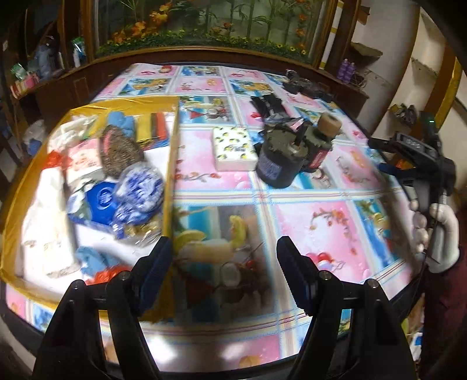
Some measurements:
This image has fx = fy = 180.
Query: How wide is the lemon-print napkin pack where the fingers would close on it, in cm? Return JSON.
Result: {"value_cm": 5.4}
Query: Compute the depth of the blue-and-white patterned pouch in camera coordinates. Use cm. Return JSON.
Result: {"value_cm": 15.7}
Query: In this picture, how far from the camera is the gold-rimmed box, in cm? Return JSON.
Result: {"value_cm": 20.2}
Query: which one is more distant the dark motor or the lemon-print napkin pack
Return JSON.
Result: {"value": "lemon-print napkin pack"}
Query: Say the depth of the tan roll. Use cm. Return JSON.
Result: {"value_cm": 19.7}
